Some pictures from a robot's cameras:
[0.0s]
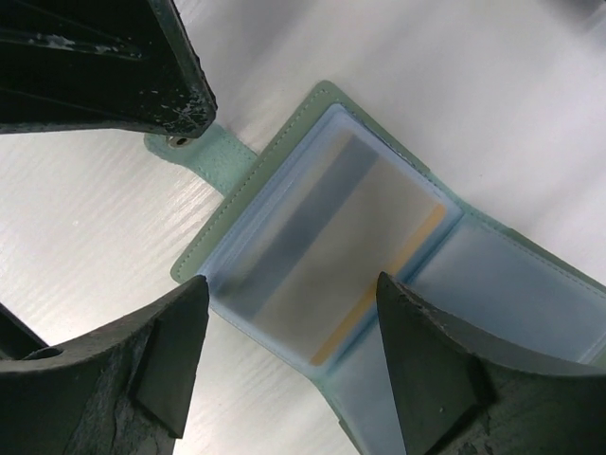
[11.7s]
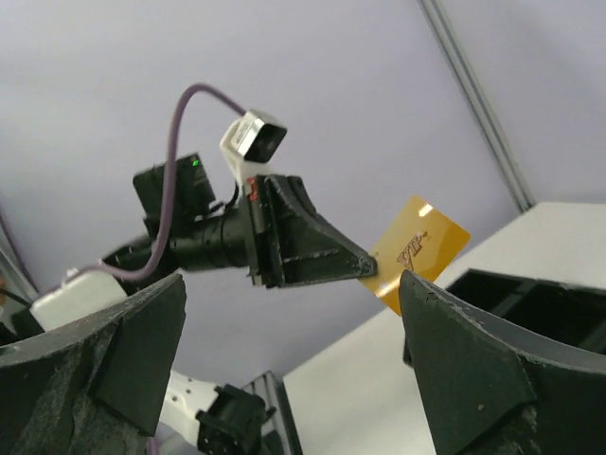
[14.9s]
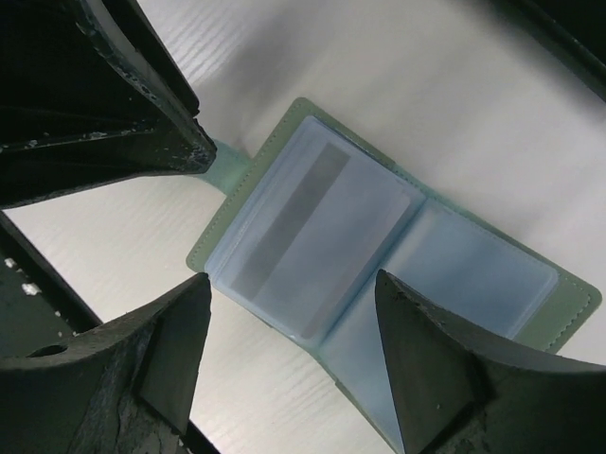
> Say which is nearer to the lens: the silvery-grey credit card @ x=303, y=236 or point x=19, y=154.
point x=19, y=154
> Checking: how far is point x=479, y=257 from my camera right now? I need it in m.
0.153
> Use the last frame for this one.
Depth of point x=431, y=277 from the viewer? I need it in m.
0.165
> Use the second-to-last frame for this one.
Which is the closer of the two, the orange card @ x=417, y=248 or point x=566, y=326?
orange card @ x=417, y=248
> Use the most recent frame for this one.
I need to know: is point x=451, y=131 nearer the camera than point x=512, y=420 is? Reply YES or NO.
NO
